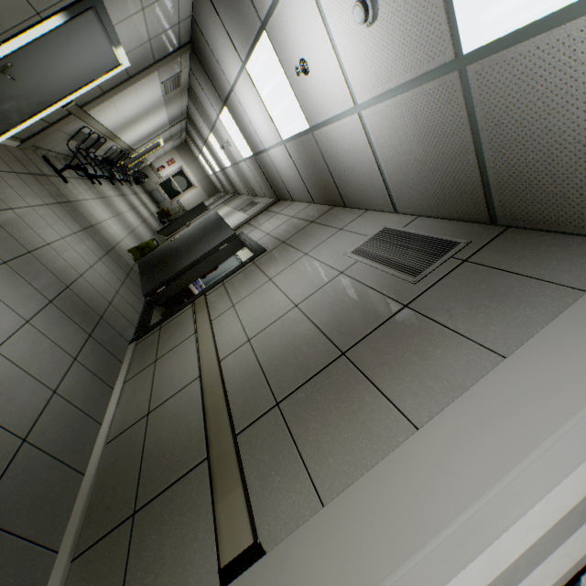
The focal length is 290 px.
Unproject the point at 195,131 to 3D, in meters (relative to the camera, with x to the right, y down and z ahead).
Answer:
(-3.47, -5.76, 10.44)

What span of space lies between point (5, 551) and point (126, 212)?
28.7 ft

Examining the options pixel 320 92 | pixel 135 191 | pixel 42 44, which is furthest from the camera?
pixel 135 191

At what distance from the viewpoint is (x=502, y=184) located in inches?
68.1

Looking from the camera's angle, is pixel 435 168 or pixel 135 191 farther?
pixel 135 191

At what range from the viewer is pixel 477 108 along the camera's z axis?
1.58 meters

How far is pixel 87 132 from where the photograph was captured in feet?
19.5

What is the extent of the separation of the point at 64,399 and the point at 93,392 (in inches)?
13.7

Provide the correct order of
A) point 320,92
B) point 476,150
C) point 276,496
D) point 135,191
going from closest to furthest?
point 276,496 < point 476,150 < point 320,92 < point 135,191

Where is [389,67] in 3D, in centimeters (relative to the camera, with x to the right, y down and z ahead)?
(63, -146, 190)

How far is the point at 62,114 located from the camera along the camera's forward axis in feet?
15.2

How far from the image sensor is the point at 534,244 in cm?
167

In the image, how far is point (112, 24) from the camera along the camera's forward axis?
3.29 metres

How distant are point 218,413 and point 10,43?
3.81 metres

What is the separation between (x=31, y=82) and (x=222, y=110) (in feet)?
10.4

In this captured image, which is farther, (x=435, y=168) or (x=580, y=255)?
(x=435, y=168)

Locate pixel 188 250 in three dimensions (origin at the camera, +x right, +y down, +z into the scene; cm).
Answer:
(-207, -84, 578)

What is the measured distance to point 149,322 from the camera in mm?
4809

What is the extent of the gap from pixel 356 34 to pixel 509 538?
2850 mm

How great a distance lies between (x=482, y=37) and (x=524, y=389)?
1.58 m

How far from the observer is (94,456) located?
2.21 metres

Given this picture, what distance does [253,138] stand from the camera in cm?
527
